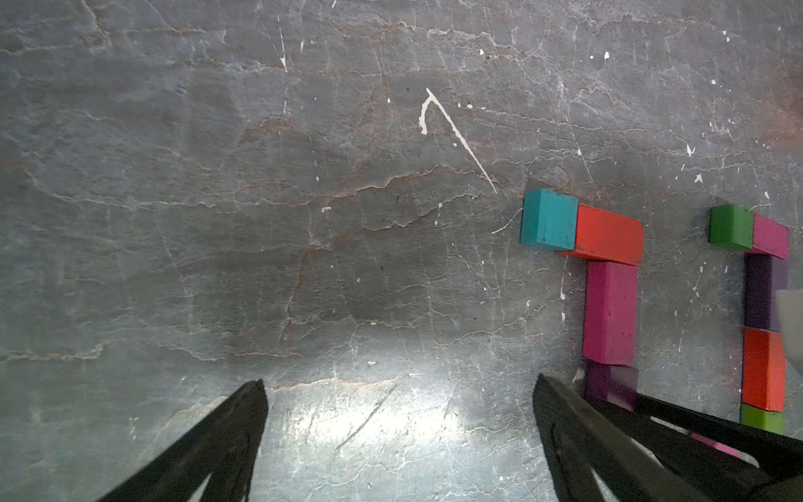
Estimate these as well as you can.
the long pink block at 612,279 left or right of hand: right
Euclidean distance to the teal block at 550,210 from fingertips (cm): 13
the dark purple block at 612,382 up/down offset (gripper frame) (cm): 7 down
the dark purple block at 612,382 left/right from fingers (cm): 13 right
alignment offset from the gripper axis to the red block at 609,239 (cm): 13 right, then 1 up
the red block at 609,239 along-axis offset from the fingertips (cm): 10
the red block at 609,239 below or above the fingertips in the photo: above
